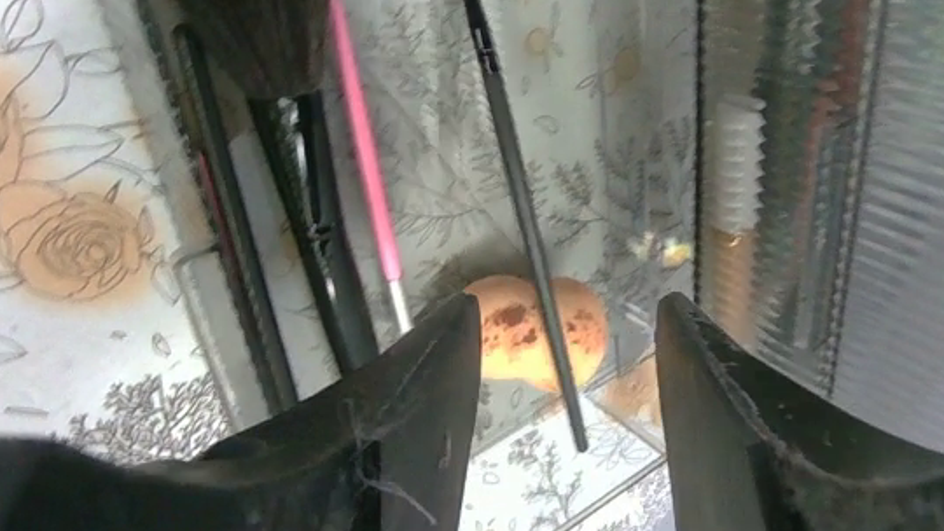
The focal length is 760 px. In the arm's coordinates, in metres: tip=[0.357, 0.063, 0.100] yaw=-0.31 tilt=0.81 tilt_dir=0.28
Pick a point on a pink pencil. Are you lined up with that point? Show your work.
Pink pencil: at (359, 119)
Spot straight below the gripper: (364, 174)
Offset right in the image ≈ 0.001 m
Offset up in the image ≈ 0.016 m
Image right, in the arm's axes = (cos(yaw), sin(yaw)) = (cos(-0.31), sin(-0.31)) = (0.952, -0.305)
Image up, in the arm's axes = (-sin(yaw), cos(yaw)) = (0.305, 0.952)
Move = offset right * image right + offset up * image up = 0.001 * (0.952, -0.305) + 0.016 * (0.305, 0.952) = (0.006, 0.015) m
Goal = tip + move = (0.357, 0.063) + (0.006, 0.015) = (0.363, 0.078) m
Distance to move = sqrt(0.006^2 + 0.015^2) = 0.016 m
Lined up (within 0.02 m)? 0.016 < 0.02, so yes
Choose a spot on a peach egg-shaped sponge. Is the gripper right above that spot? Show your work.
Peach egg-shaped sponge: at (514, 334)
Spot straight below the gripper: (364, 174)
Offset right in the image ≈ 0.031 m
Offset up in the image ≈ -0.055 m
Image right, in the arm's axes = (cos(yaw), sin(yaw)) = (cos(-0.31), sin(-0.31)) = (0.952, -0.305)
Image up, in the arm's axes = (-sin(yaw), cos(yaw)) = (0.305, 0.952)
Move = offset right * image right + offset up * image up = 0.031 * (0.952, -0.305) + (-0.055) * (0.305, 0.952) = (0.013, -0.062) m
Goal = tip + move = (0.357, 0.063) + (0.013, -0.062) = (0.370, 0.001) m
Distance to move = sqrt(0.013^2 + (-0.062)^2) = 0.063 m
Lined up (within 0.02 m)? 0.063 >= 0.02, so no
